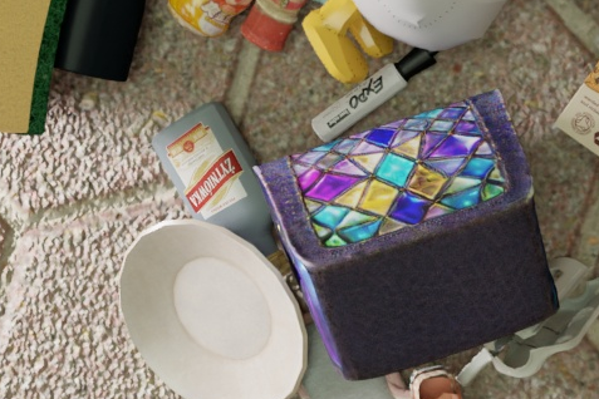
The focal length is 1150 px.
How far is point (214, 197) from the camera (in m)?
0.978
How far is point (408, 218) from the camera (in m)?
0.830
